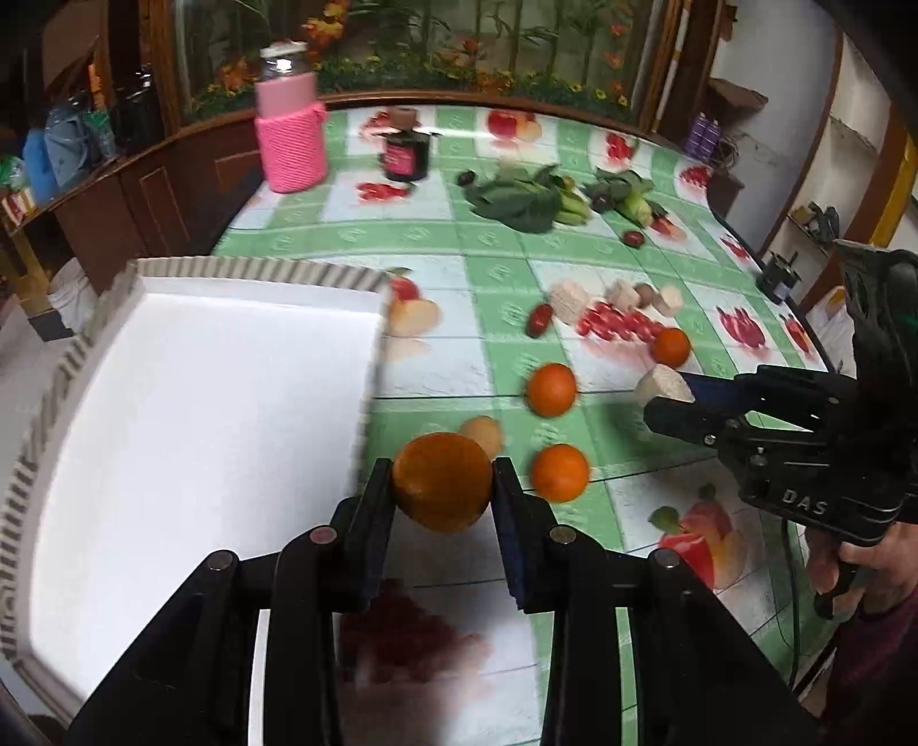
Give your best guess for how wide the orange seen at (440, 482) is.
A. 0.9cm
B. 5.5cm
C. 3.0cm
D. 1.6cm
C
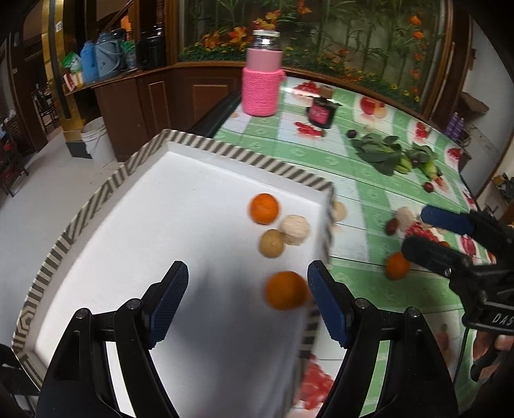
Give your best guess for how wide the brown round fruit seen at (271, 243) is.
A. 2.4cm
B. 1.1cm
A
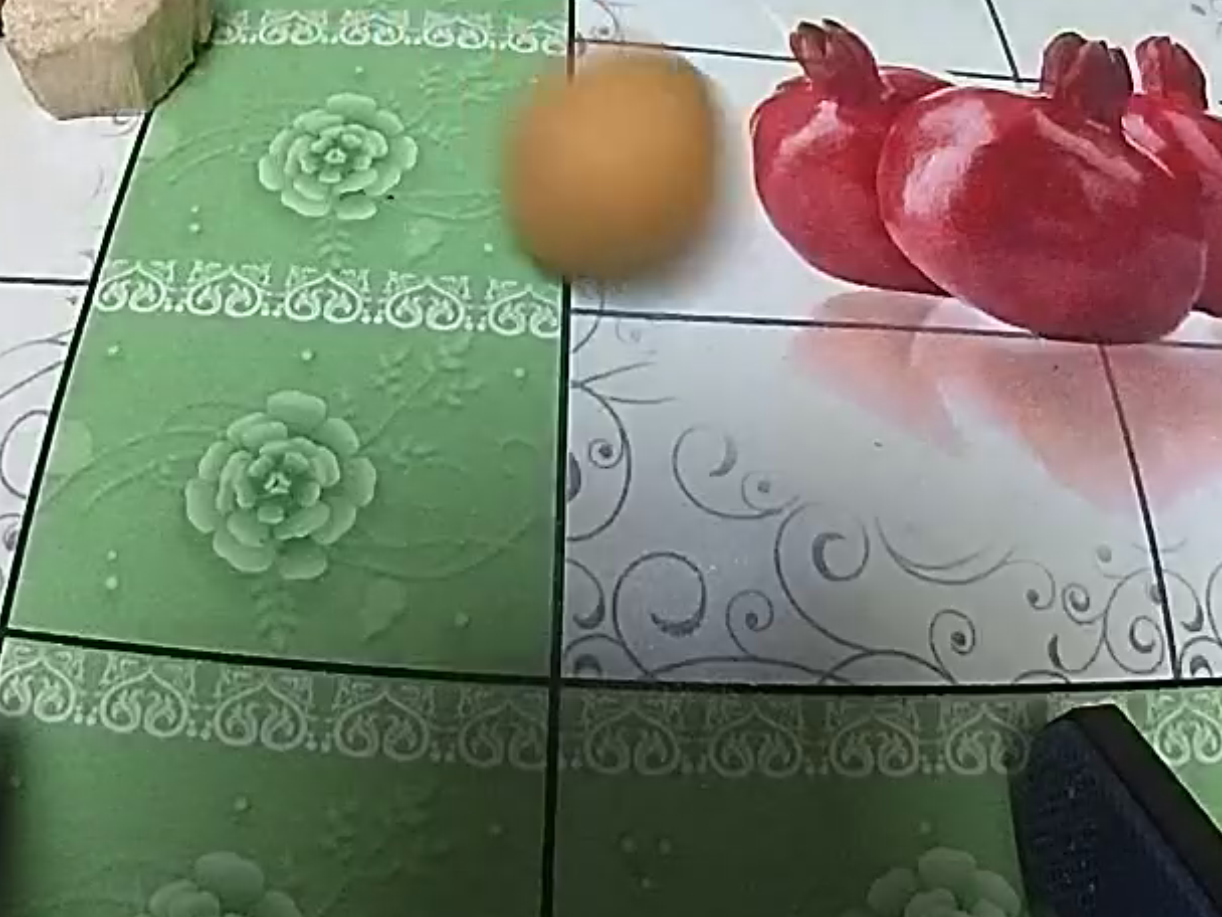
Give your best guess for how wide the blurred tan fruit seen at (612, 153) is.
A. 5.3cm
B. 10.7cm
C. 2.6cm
C
